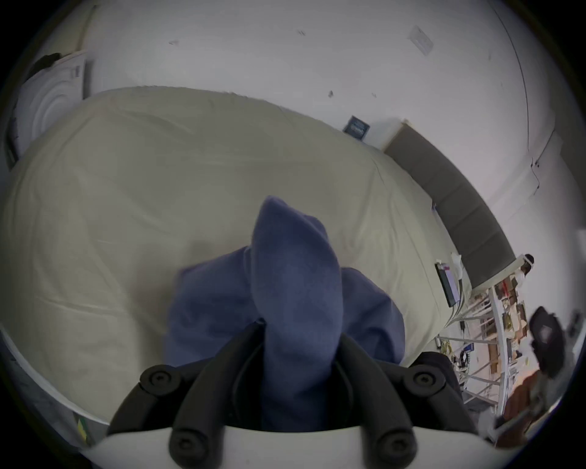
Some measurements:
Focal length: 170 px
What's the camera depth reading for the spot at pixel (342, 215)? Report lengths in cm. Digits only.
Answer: 35.3
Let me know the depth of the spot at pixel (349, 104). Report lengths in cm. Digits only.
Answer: 87.9
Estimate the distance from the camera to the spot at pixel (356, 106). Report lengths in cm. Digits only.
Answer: 89.1
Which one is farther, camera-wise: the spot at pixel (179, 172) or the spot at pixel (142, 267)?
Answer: spot at pixel (179, 172)
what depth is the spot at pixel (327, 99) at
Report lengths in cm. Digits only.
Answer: 84.3
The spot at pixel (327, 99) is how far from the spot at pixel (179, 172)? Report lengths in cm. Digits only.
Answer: 103.2
